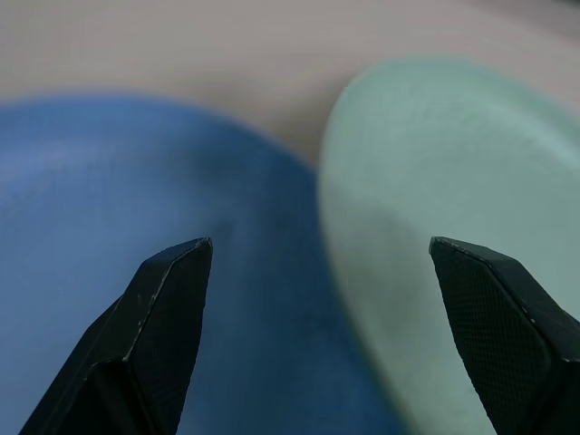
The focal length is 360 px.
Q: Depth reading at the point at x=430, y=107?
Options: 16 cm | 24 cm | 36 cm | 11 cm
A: 16 cm
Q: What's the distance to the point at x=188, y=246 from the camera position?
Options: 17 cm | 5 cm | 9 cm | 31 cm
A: 9 cm
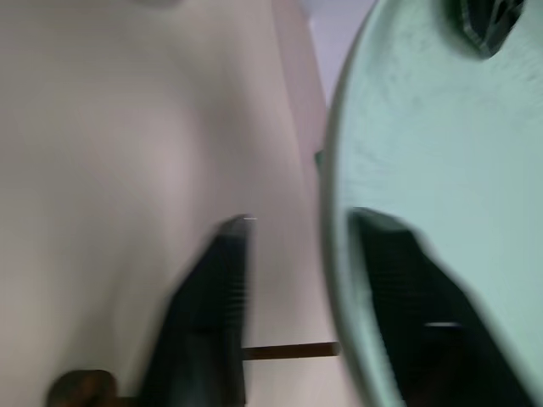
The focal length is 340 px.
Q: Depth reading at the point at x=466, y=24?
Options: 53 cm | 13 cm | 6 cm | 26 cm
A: 13 cm
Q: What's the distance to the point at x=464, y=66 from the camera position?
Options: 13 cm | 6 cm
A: 13 cm
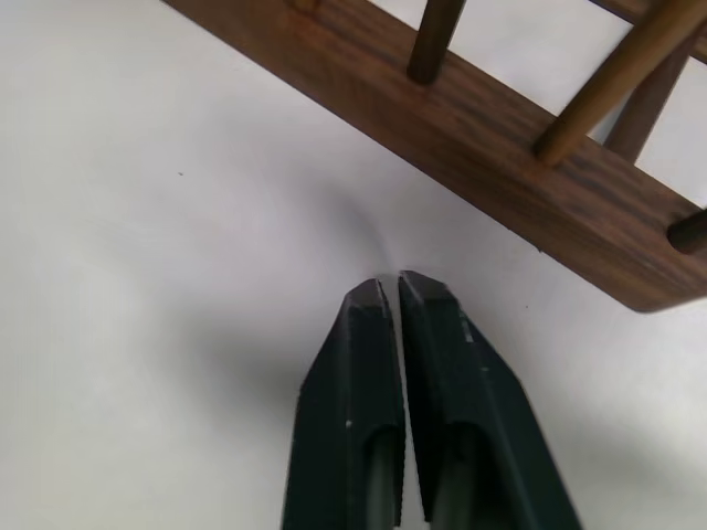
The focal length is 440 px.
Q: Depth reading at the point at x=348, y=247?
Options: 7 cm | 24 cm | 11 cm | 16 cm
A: 11 cm
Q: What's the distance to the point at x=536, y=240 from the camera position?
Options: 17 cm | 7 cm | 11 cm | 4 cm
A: 11 cm
